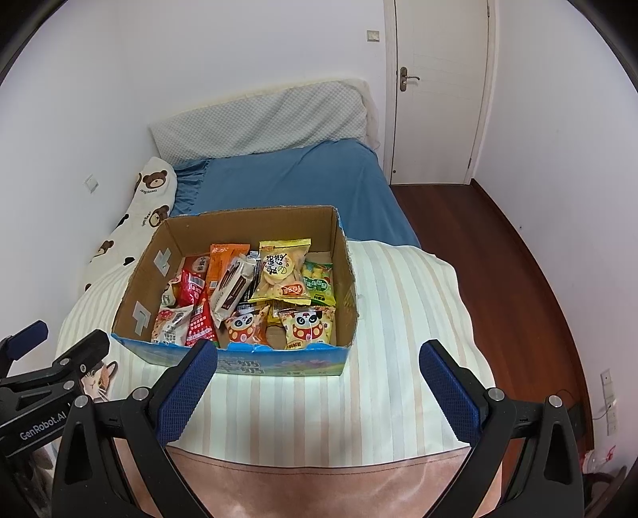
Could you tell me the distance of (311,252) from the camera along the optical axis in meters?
0.465

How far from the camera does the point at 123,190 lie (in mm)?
1074

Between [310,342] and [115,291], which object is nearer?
[310,342]

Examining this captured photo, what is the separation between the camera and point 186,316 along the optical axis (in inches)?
13.45

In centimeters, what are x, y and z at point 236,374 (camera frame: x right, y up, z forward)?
(-11.6, -15.3, 32.4)

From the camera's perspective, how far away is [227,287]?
0.351 metres

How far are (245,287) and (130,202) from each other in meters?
1.353

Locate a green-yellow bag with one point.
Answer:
(318, 281)

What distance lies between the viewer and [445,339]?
0.342 m

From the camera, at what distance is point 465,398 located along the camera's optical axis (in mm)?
66

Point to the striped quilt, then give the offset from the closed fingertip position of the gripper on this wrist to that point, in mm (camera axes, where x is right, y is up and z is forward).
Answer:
[403, 303], offset (143, -20, 259)

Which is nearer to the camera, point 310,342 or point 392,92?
point 310,342

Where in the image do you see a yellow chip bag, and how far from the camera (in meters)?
(282,271), 0.350 meters

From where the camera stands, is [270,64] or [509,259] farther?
[509,259]

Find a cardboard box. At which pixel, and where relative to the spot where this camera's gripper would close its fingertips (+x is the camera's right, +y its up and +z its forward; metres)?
(343, 259), offset (0.037, 0.050, 0.216)

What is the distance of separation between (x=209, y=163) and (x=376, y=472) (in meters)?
1.738

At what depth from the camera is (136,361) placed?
323 millimetres

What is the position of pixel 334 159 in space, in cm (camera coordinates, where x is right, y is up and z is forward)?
(10.4, 61.2, 128.4)

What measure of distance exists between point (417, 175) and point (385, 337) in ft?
6.100

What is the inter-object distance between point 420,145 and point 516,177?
80.5 cm

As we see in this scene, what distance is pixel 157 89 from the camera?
41.07 inches

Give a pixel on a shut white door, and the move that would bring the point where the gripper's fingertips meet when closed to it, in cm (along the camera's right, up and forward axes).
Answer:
(439,88), offset (85.9, 130.2, 108.2)
